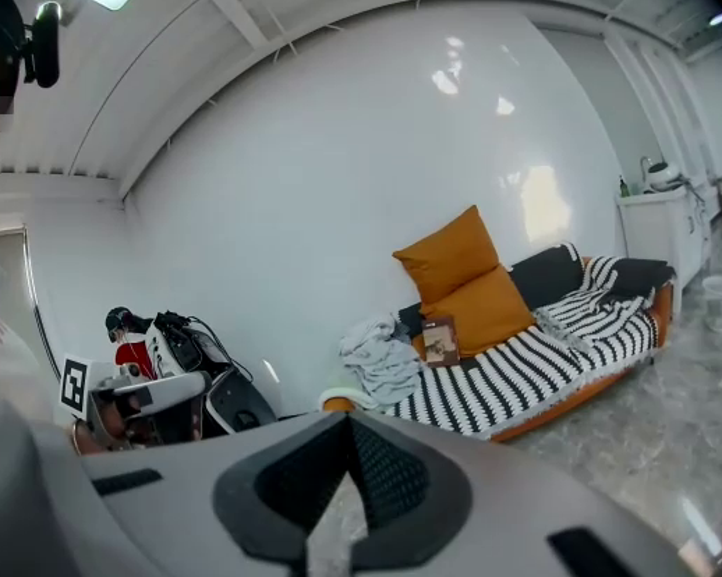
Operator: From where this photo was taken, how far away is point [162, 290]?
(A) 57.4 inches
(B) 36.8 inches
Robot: (A)
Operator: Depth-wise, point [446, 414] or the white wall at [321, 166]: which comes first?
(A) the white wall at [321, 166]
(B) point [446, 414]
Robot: (B)
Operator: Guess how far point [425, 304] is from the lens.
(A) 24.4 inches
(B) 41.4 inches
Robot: (B)
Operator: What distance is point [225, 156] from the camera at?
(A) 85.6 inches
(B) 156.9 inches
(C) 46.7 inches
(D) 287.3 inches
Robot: (C)
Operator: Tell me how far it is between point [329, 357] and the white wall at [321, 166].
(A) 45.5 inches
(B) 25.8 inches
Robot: (A)
